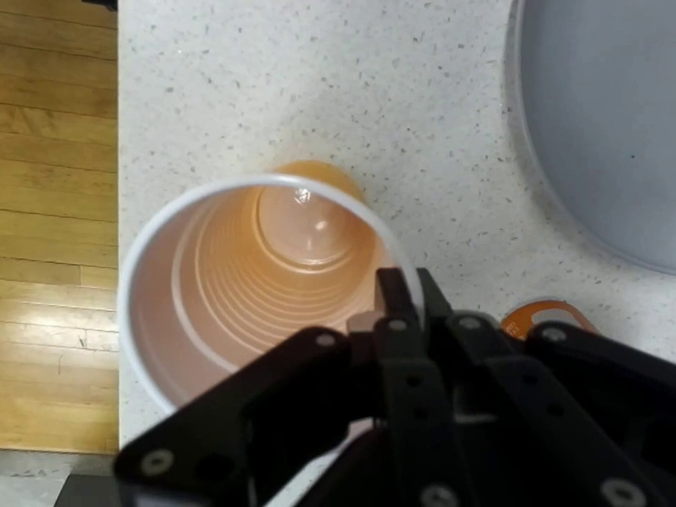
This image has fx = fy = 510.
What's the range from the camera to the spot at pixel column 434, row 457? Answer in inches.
3.0
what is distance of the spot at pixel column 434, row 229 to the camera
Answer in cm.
27.5
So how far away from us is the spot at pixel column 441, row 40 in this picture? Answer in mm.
235
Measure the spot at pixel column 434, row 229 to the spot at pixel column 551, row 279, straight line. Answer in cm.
7.7
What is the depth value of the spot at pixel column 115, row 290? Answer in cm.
121.6
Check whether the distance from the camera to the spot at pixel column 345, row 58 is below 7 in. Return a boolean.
false
